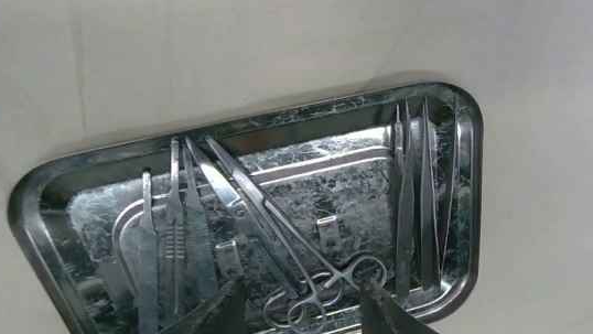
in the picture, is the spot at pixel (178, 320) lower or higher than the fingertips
The spot at pixel (178, 320) is lower in the picture.
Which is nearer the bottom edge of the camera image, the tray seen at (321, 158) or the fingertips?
The fingertips are nearer the bottom of the camera image than the tray seen at (321, 158).
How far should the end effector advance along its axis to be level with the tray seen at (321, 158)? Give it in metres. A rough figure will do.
Roughly 0.10 metres ahead of the tips.
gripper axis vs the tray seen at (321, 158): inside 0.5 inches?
No
